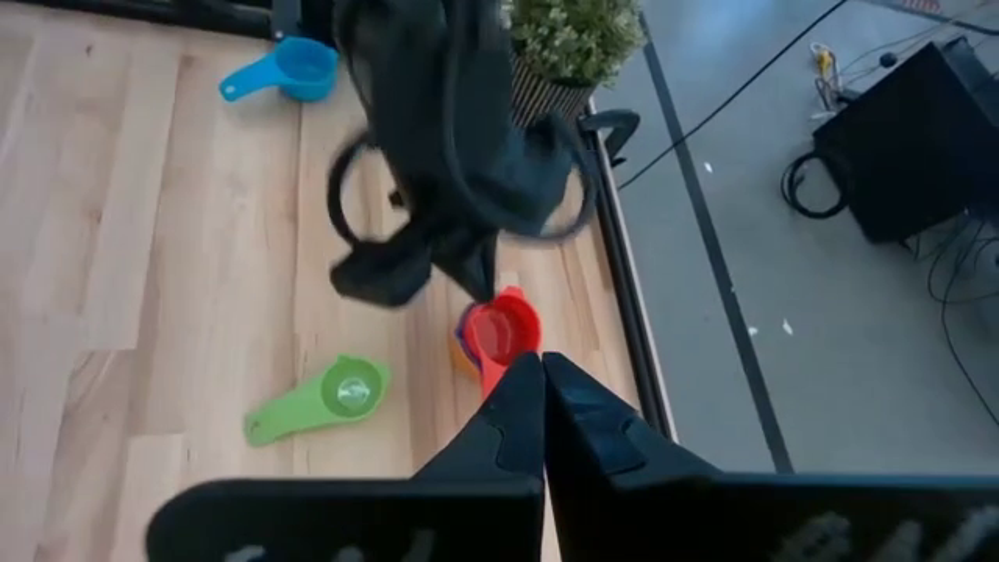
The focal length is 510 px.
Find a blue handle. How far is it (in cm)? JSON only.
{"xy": [258, 75], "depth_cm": 58.1}
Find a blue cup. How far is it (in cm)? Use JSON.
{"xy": [297, 69], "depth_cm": 61.0}
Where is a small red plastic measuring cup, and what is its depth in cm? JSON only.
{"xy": [501, 322], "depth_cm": 53.9}
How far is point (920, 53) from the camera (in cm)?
206.8
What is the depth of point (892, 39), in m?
3.309
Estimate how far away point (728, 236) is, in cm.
208.6
